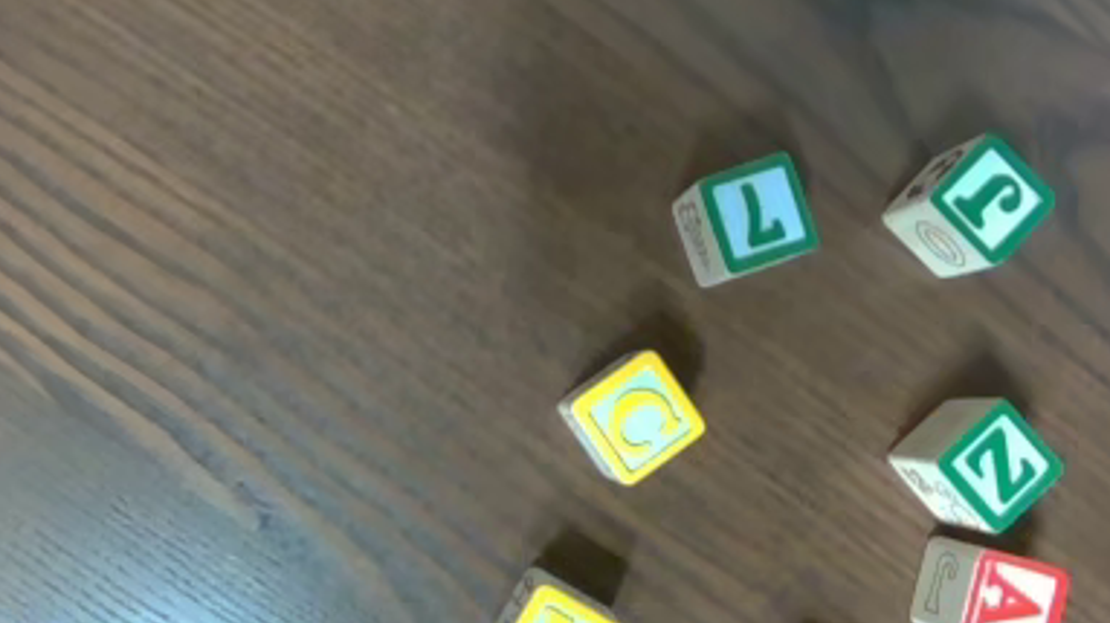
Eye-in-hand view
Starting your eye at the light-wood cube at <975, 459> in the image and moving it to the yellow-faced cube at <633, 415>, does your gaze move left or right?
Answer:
left
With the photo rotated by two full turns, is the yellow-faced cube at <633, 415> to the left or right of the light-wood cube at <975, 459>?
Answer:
left
